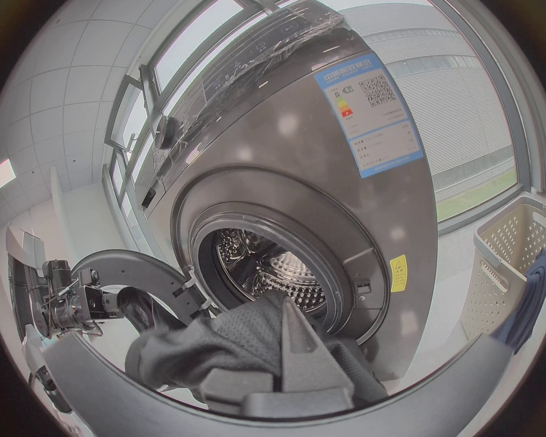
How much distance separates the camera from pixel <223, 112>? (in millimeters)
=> That's 150 millimeters.
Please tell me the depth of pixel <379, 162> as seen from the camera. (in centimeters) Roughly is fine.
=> It's roughly 11 centimeters from the lens.
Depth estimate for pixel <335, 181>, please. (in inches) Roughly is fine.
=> It's 5 inches away.
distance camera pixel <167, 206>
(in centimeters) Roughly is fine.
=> 27 centimeters or so.
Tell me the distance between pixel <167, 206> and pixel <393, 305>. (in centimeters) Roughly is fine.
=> roughly 43 centimeters
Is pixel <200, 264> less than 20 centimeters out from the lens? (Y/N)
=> N
